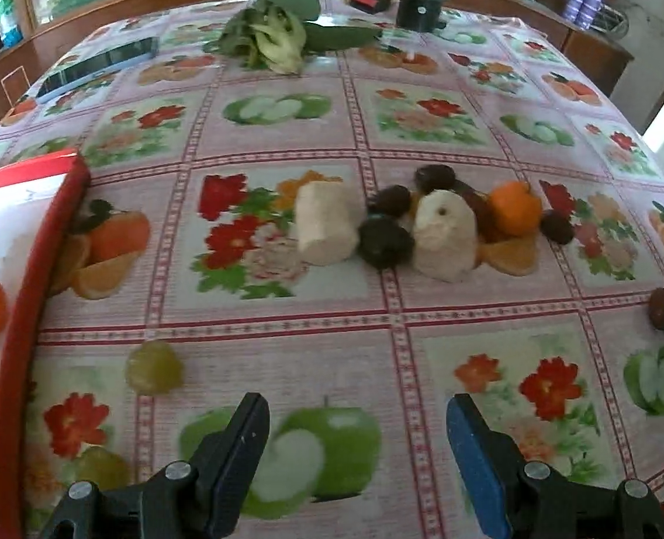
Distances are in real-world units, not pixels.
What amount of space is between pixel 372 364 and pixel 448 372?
0.118 feet

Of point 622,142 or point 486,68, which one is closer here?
point 622,142

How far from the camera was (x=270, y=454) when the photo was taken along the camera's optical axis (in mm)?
130

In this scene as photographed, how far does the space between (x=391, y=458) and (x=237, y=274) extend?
11.3cm

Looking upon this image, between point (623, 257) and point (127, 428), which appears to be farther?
point (623, 257)

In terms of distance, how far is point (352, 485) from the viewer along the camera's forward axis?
125 mm

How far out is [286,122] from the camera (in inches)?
9.84

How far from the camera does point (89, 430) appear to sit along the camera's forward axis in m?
0.13

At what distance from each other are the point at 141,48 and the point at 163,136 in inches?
8.95

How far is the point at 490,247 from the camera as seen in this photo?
198mm

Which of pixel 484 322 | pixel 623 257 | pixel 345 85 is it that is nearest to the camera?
pixel 484 322

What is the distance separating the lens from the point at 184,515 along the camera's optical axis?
0.06 meters

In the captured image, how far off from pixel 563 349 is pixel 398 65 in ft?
1.01

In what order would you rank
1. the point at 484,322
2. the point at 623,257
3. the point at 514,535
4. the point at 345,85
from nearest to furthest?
the point at 514,535
the point at 484,322
the point at 623,257
the point at 345,85

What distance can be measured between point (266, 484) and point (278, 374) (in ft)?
0.16

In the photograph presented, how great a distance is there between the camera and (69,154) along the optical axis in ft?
0.63

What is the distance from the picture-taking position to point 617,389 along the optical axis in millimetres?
149

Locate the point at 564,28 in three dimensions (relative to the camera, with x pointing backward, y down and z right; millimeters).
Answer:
(-906, -936, 824)

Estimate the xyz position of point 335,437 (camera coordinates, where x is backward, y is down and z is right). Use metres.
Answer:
(-0.136, 0.068, 0.001)

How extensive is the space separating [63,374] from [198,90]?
25.6cm

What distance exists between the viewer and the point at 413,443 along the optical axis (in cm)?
13.5

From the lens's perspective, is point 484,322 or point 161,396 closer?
point 161,396

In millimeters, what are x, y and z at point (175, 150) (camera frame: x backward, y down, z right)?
(-233, -87, -113)
